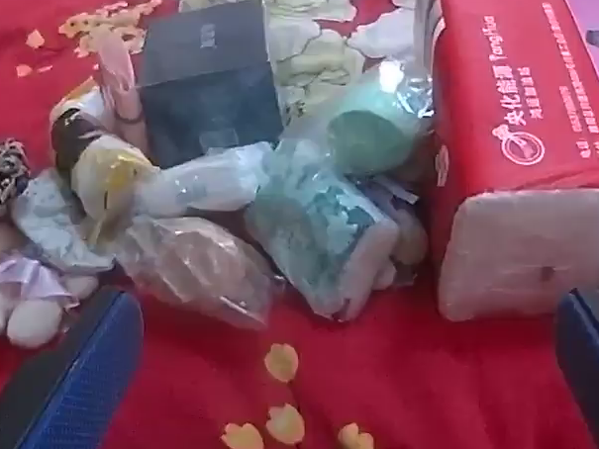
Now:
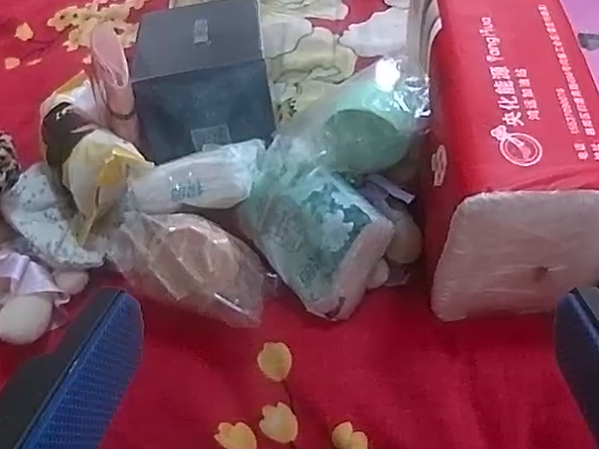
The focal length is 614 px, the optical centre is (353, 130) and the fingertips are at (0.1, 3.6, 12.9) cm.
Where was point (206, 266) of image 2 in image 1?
[212, 269]
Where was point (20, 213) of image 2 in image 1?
[30, 218]
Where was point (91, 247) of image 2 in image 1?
[100, 251]
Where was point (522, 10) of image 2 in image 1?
[525, 8]
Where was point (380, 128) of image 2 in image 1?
[383, 129]
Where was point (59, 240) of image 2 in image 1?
[69, 245]
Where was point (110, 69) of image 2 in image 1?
[116, 75]
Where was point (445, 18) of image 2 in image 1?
[447, 17]
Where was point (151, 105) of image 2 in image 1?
[159, 110]
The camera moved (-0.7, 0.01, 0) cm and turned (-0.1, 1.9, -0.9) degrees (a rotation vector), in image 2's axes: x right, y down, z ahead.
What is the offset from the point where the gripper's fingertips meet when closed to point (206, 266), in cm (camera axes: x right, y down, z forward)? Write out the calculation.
Same point in image 1: (212, 269)
Lens distortion: small
With the camera's turn undone = (212, 269) rotated by (0.1, -1.9, 0.9) degrees = (188, 267)
Disparity in x = 188 - 206 = -18 px
Pixels from centre = 188 - 353 = -165 px
Depth = (focal length · move right - pixels from centre · move ahead) / disparity = (614 · (-0.7) - (-165) · 0) / (-18) = (-429.8 - 0) / (-18) = -429.8 / (-18) = 23.9 cm
Right of the camera ≈ -6.0 cm
Down from the camera ≈ 5.5 cm
From the fingertips = (right, down, depth) - fingertips = (-6.0, 5.5, 23.9) - (0.1, 3.6, 12.9) = (-6.1, 1.9, 11.0) cm
Between the fingers? no
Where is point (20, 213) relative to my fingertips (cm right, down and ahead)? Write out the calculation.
Same point in image 1: (30, 218)
Lens distortion: too large to triangulate
Depth by eye ≈ 27.2 cm
Right of the camera ≈ -16.6 cm
Down from the camera ≈ 4.1 cm
From the fingertips = (right, down, depth) - fingertips = (-16.6, 4.1, 27.2) - (0.1, 3.6, 12.9) = (-16.7, 0.5, 14.3) cm
Between the fingers? no
